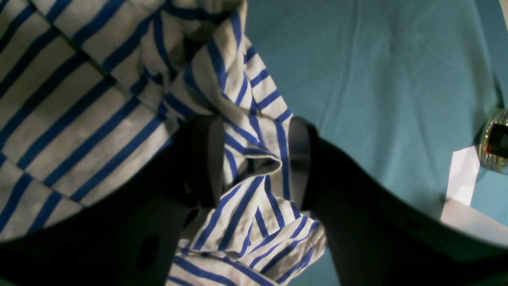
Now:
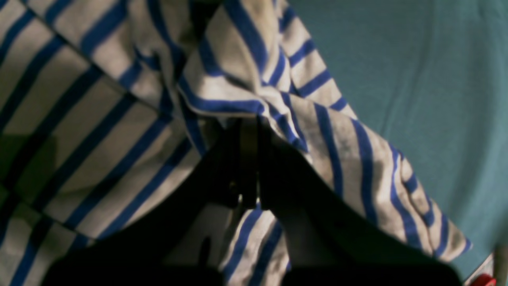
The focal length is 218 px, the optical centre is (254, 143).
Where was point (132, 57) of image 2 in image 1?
[140, 73]
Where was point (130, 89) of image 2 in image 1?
[136, 95]
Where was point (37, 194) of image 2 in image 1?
[51, 174]
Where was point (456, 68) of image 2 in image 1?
[371, 89]
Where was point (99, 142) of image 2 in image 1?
[107, 133]
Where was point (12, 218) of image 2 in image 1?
[26, 191]
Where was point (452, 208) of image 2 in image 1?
hidden
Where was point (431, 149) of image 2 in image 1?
[356, 146]
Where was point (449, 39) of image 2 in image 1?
[366, 69]
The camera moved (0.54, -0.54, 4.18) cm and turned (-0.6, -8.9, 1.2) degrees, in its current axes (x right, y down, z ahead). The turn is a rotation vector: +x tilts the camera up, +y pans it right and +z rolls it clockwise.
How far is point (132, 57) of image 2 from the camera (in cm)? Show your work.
Same point in image 1: (140, 73)
Lens distortion: small
Without the rotation = (140, 73) rotated by (0.6, 8.9, -1.2) degrees = (179, 77)
Disparity in x = 179 - 132 = 47 px
Pixels from centre = 179 - 254 = -75 px
Depth = (focal length · move right - pixels from centre · move ahead) / disparity = (218 · 0.54 - (-75) · 4.18) / 47 = (117.72 - (-313.5)) / 47 = 431.22 / 47 = 9.2 cm
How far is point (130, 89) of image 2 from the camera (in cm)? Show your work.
Same point in image 1: (136, 95)
Lens distortion: small
Without the rotation = (136, 95) rotated by (0.6, 8.9, -1.2) degrees = (176, 98)
Disparity in x = 176 - 130 = 46 px
Pixels from centre = 176 - 254 = -78 px
Depth = (focal length · move right - pixels from centre · move ahead) / disparity = (218 · 0.54 - (-78) · 4.18) / 46 = (117.72 - (-326.04)) / 46 = 443.76 / 46 = 9.6 cm
